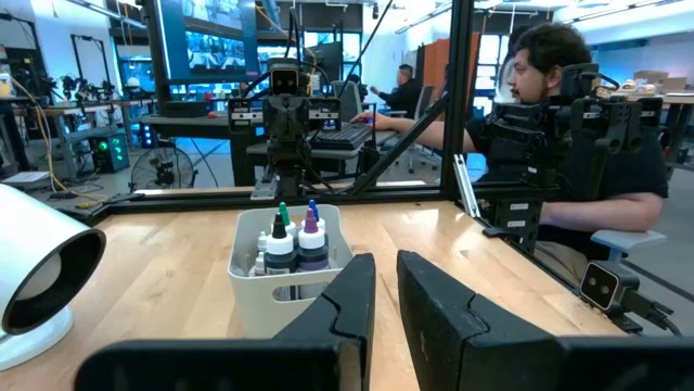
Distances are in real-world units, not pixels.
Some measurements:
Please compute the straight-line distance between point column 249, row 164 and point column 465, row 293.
My estimate is 115.0 centimeters.

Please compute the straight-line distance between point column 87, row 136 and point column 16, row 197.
My estimate is 436.8 centimeters.

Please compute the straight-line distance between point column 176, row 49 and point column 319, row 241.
My estimate is 113.7 centimeters.

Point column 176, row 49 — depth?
I'd estimate 119.5 centimeters.

